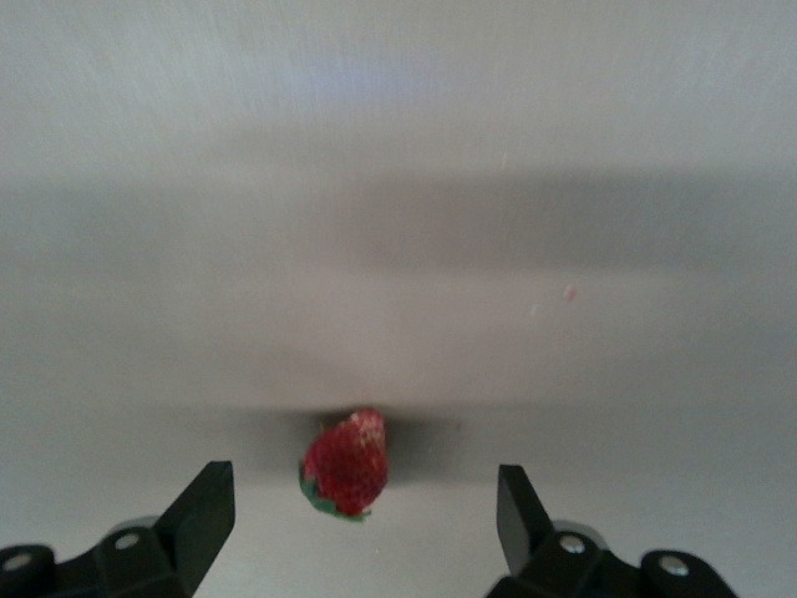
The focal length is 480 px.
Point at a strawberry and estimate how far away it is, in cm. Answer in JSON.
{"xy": [344, 467], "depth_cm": 16.3}
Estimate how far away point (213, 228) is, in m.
0.161
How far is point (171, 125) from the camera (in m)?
0.150
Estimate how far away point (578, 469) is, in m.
0.188
